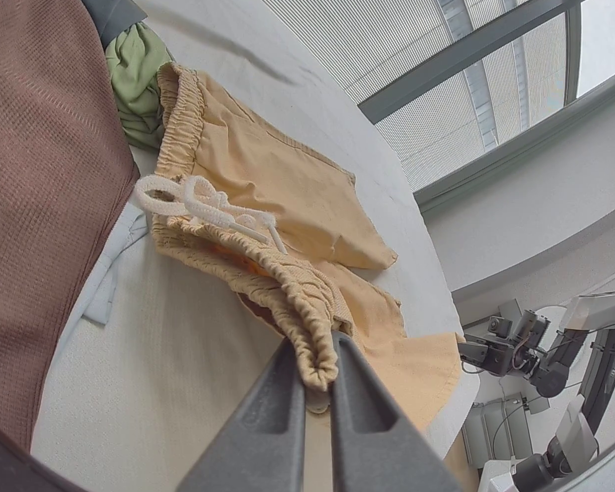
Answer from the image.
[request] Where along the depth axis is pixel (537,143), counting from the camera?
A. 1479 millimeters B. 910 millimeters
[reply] A
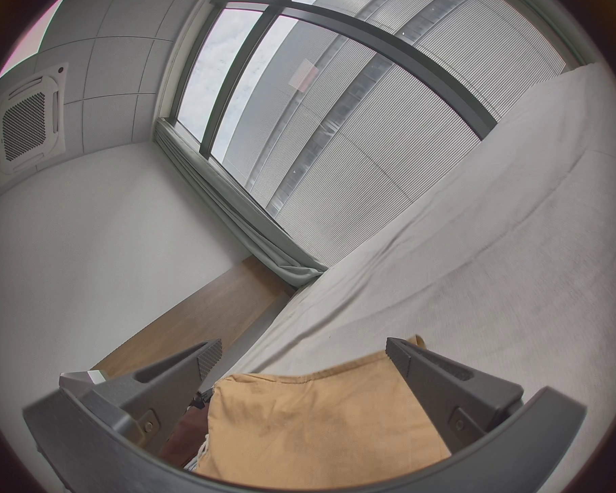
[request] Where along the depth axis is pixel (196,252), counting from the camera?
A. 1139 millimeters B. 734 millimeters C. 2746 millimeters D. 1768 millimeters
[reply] A
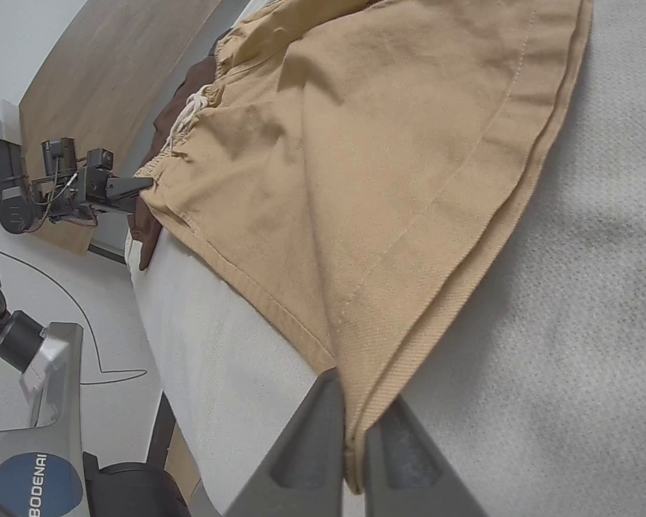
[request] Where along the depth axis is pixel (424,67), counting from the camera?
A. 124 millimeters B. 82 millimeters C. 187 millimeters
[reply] A
